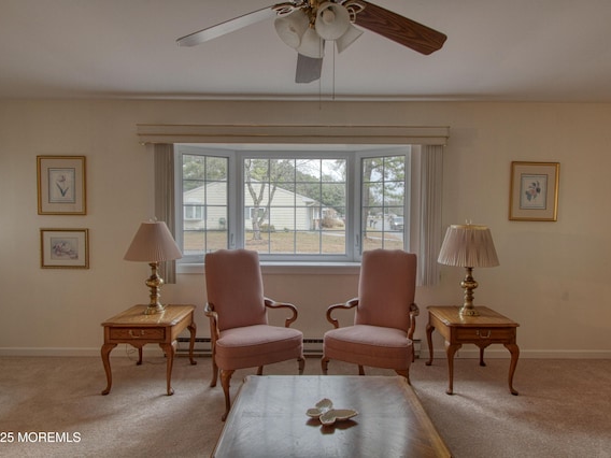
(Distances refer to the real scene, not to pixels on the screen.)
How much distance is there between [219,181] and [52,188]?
1.53 metres

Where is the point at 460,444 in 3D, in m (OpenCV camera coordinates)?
(0.93, 1.29, 2.12)

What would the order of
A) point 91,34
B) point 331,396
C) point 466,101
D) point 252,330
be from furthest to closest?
point 466,101
point 252,330
point 91,34
point 331,396

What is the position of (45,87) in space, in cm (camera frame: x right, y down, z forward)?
(-222, -121, 316)

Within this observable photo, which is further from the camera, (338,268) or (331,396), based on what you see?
(338,268)

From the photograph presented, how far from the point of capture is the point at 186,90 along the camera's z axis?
10.6 ft

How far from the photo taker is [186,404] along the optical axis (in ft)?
8.59

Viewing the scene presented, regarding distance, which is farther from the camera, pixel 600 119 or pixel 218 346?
pixel 600 119

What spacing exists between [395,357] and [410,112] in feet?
7.33

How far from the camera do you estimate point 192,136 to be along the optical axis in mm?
3353

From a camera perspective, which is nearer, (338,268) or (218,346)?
(218,346)

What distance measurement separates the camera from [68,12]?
6.61ft

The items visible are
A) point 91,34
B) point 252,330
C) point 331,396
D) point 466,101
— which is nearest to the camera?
point 331,396

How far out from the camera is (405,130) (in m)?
3.29

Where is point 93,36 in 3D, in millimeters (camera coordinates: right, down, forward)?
(-1307, -1191, 2269)

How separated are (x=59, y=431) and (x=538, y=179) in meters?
4.28

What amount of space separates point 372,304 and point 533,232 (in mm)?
1751

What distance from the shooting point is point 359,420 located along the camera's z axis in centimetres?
167

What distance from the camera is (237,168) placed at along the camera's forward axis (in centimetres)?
393

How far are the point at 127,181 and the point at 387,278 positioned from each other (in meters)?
2.60

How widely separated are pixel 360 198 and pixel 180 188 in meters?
1.88

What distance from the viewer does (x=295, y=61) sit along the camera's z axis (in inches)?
102

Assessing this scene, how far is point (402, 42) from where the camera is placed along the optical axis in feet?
5.27
